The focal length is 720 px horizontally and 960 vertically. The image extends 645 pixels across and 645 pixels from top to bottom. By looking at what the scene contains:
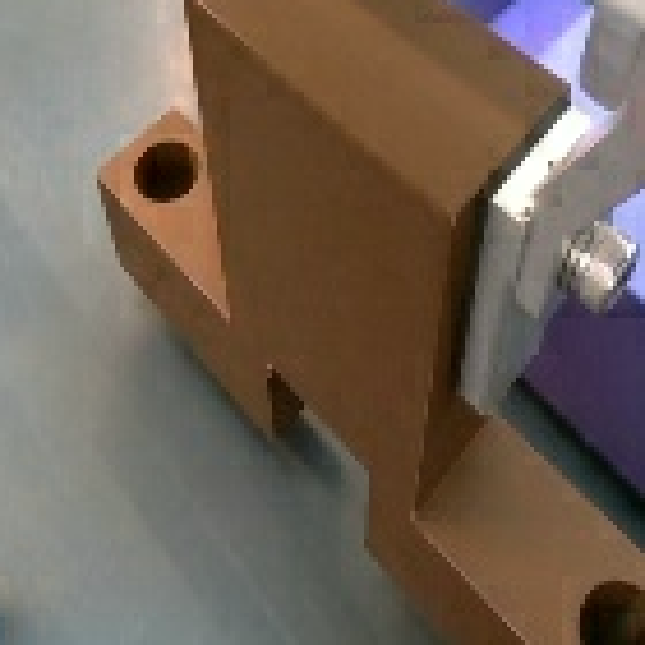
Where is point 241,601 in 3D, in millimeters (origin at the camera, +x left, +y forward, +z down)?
(22, 195, 58)

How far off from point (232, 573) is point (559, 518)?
91 millimetres

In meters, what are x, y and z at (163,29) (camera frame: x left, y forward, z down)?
(0.068, 0.313, -0.093)

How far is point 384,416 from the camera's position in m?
0.143

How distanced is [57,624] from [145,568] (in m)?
0.025

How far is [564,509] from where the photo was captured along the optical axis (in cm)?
15.9

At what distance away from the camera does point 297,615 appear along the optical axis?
194 mm

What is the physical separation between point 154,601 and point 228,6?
0.124 metres

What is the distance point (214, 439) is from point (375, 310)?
10.5cm

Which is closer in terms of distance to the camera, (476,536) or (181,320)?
(476,536)

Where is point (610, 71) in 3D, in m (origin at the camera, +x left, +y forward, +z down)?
(-0.039, 0.098, -0.025)

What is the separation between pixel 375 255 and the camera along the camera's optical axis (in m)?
0.119

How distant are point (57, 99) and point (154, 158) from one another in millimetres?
96

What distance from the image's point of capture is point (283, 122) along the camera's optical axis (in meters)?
0.121

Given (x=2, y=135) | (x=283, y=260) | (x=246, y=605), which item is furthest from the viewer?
(x=2, y=135)

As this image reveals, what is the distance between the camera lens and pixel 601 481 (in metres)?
0.213

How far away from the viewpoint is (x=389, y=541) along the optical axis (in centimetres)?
16.8

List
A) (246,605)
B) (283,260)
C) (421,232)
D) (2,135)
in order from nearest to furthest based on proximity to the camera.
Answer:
1. (421,232)
2. (283,260)
3. (246,605)
4. (2,135)

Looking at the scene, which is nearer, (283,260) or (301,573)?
(283,260)

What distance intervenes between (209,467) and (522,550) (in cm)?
9.9

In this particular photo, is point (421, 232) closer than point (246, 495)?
Yes

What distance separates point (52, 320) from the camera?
0.240 m

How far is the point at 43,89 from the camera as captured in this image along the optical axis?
295mm
